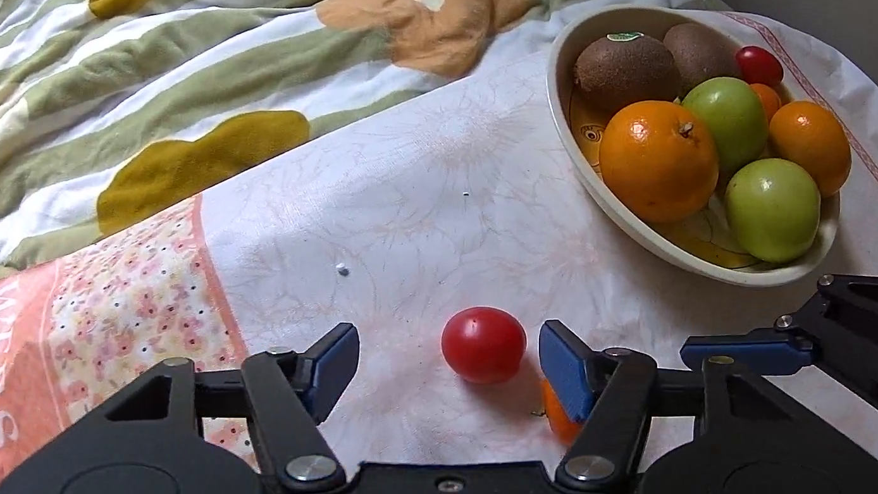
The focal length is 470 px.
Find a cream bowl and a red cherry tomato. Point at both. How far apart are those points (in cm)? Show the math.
Cream bowl: pixel (569, 141), depth ≈ 21.2 cm
Red cherry tomato: pixel (484, 345), depth ≈ 17.8 cm
Offset in the image plane ≈ 9.5 cm
Depth offset = 21.2 - 17.8 = 3.4 cm
Straight-line distance = √(offset in the image plane² + depth offset²) = √(9.5² + 3.4²) = 10.1 cm
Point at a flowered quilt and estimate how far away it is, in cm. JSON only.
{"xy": [237, 8], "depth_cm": 54.7}
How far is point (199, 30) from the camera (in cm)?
51.8
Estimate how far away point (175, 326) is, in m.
0.190
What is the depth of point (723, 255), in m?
0.223
